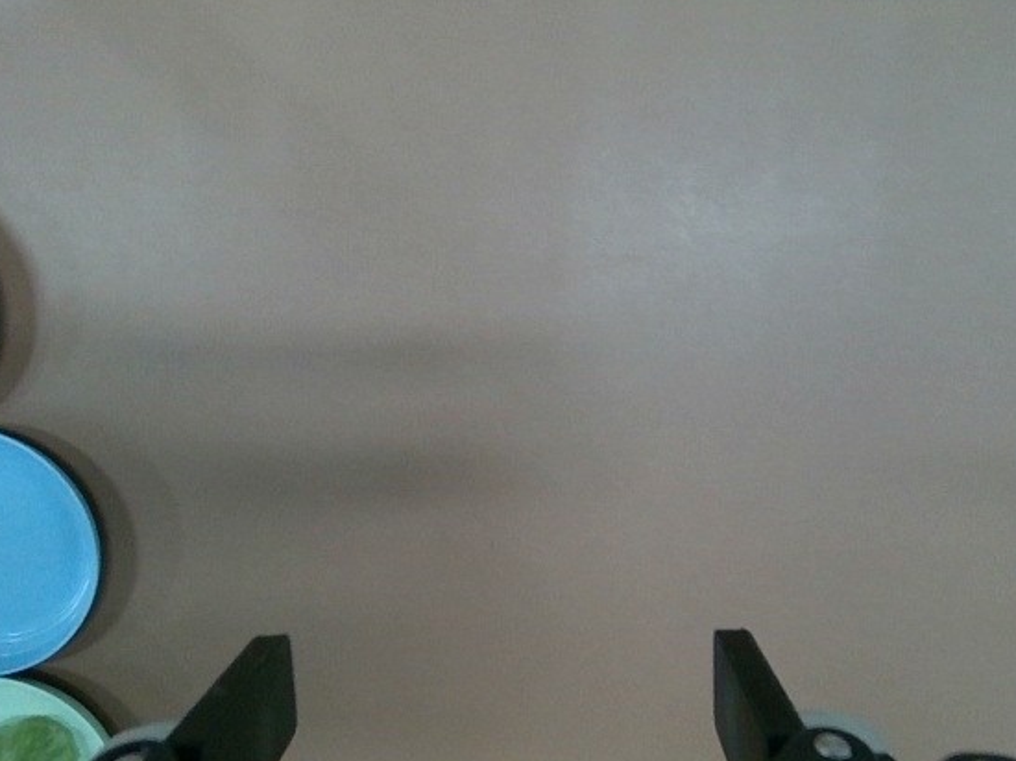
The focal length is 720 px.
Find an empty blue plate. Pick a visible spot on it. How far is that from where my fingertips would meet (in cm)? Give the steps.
Where the fingertips would meet: pixel (506, 641), depth ≈ 16.4 cm
Empty blue plate: pixel (13, 551), depth ≈ 55.5 cm
Ahead = object depth - fingertip depth = 55.5 - 16.4 = 39.1 cm
Right of the fingertips ≈ -41.2 cm
Down from the fingertips ≈ 7.4 cm
Distance = √(ahead² + right² + down²) = √(39.1² + (-41.2)² + 7.4²) = 57.3 cm
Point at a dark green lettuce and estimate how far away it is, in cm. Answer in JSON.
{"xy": [30, 748], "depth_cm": 55.6}
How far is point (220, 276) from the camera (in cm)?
52.7
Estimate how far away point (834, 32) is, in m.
0.49
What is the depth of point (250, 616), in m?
0.56
